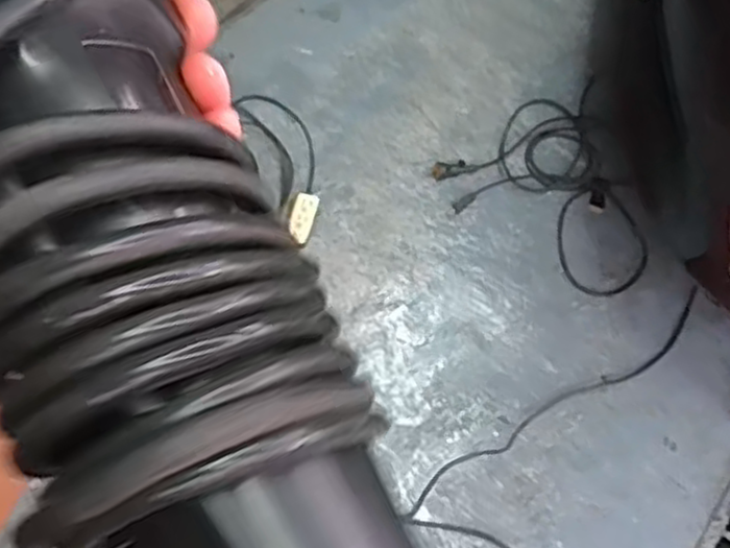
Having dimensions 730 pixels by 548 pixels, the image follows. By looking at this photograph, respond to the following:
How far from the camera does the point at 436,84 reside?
1672mm

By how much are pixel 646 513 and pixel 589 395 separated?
219mm

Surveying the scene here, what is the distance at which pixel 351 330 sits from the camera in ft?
4.78

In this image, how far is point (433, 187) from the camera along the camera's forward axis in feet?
5.13

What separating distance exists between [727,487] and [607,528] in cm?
24.1

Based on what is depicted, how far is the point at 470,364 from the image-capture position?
4.721 ft

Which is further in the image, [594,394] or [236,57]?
[236,57]

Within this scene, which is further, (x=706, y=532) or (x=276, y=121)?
(x=276, y=121)

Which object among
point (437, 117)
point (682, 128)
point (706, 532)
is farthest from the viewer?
point (437, 117)

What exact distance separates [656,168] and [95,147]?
150.2cm

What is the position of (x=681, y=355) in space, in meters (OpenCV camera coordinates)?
(0.593, 0.152, 1.442)

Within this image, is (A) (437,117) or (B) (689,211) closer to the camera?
(B) (689,211)

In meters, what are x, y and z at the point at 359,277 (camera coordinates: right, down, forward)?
(-0.008, 0.006, 1.488)

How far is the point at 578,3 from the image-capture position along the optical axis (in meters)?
1.79

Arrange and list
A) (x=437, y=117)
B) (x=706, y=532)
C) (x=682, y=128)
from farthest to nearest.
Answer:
(x=437, y=117) → (x=682, y=128) → (x=706, y=532)

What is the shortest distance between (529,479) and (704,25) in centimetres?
90.0

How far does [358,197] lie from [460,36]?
18.75 inches

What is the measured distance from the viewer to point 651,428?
4.479ft

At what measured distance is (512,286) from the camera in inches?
59.61

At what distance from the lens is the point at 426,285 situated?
1.49 meters

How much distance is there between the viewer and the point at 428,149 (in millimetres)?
1599

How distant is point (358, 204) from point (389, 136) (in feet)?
0.58

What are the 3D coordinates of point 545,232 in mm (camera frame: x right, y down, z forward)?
(367, -84, 1566)
